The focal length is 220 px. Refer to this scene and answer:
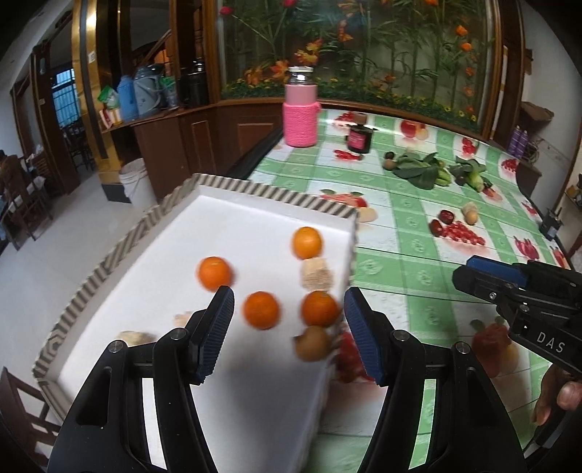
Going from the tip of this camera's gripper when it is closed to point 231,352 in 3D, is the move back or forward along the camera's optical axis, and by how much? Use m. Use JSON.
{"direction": "forward", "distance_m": 0.028}

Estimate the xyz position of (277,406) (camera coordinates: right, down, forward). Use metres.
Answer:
(-0.008, 0.122, 0.128)

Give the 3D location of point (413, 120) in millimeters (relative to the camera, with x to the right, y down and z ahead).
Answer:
(717, -677, 1018)

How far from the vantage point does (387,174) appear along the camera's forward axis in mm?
395

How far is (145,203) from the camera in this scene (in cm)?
155.5

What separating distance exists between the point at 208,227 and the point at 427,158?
1.561 feet

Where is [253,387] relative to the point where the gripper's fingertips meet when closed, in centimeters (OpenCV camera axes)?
(-2.6, 7.6, 0.8)

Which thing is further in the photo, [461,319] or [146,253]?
[146,253]

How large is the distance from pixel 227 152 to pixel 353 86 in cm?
91.5

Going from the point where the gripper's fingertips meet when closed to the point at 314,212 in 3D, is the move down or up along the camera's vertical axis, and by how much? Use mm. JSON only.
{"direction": "up", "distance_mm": 66}

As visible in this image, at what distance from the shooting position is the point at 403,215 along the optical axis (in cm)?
30.2

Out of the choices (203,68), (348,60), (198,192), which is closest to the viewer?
(198,192)

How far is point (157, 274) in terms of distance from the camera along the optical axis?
20.5 centimetres

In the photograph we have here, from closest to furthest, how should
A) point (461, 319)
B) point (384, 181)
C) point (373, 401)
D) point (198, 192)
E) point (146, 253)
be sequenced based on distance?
point (373, 401), point (461, 319), point (146, 253), point (198, 192), point (384, 181)

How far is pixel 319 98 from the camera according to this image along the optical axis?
1111 millimetres

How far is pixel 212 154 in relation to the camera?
54.41 inches

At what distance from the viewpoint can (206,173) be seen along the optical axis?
1.439 meters

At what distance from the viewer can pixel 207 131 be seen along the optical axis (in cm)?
125.9

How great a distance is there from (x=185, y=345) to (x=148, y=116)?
157.1 cm

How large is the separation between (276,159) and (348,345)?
365 mm

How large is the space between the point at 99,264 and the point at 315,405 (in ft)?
0.748

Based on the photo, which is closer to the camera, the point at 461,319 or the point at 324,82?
the point at 461,319

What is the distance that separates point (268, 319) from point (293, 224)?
0.137 meters

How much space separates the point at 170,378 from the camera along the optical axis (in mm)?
52

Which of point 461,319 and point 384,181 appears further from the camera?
point 384,181

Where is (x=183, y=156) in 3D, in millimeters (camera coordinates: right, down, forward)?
(-674, -524, 1270)

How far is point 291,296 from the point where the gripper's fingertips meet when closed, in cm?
7.4
